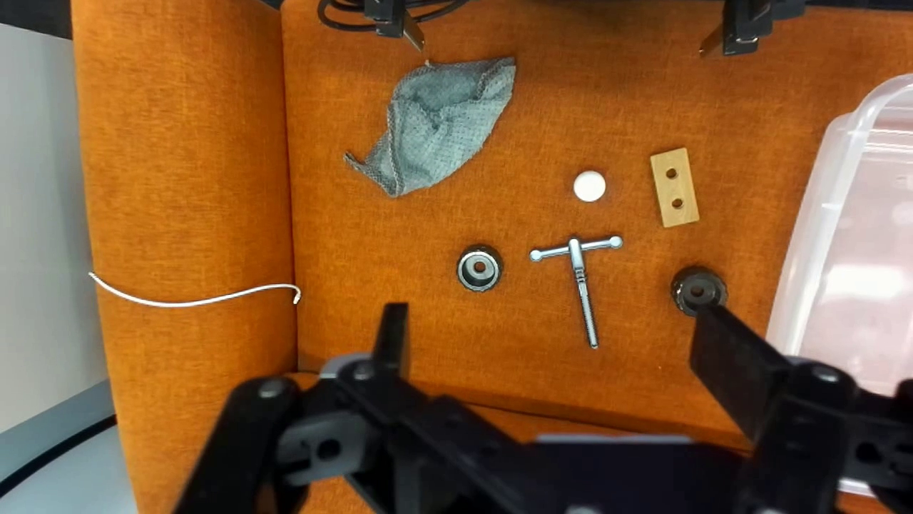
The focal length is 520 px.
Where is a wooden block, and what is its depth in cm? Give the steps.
Pixel: (670, 165)
Opposite edges: (668, 152), (681, 223)
Span in pixels = √((681 − 668)² + (223 − 152)²) = 72 px
Real span ≈ 8.7 cm
Depth = focal length × real span / span in pixels = 520 × 8.7 / 72 = 62.8 cm
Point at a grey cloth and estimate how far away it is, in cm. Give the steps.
Pixel: (451, 97)
Opposite edges: (384, 189), (480, 61)
Span in pixels = √((480 − 384)² + (189 − 61)²) = 160 px
Real span ≈ 19.6 cm
Depth = focal length × real span / span in pixels = 520 × 19.6 / 160 = 63.7 cm
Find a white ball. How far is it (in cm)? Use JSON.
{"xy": [588, 183], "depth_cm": 62.2}
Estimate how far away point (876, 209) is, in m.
0.587
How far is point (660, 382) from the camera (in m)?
0.692
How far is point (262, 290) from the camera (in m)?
0.727
